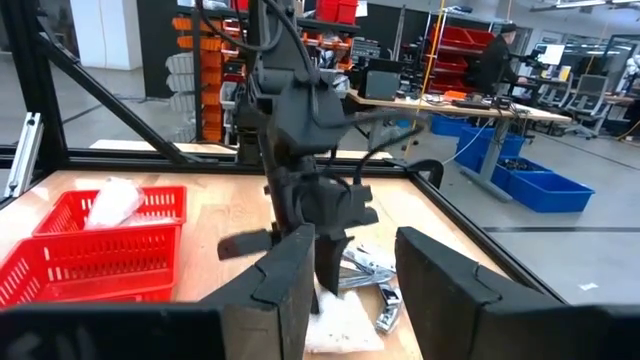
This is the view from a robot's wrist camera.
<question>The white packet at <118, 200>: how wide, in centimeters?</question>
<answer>4.4 cm</answer>
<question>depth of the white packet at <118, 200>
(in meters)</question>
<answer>0.388 m</answer>
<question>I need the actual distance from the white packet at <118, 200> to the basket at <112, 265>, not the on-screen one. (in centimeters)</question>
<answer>7.6 cm</answer>
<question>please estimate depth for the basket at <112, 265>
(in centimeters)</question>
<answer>37.8 cm</answer>
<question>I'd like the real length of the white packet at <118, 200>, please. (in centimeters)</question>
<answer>6.8 cm</answer>
